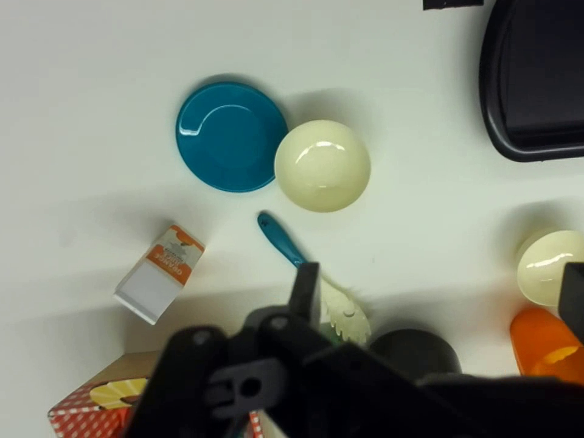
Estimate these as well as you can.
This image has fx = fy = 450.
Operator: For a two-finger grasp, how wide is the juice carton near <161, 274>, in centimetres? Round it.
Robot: approximately 4 cm
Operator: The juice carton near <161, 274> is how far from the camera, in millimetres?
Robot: approximately 366 mm
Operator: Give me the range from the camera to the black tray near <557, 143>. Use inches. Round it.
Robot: approximately 15 in
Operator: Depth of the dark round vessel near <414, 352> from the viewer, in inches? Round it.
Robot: approximately 17 in
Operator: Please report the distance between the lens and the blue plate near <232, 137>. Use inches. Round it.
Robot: approximately 16 in
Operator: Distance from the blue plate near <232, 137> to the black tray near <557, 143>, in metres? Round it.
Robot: approximately 0.29 m
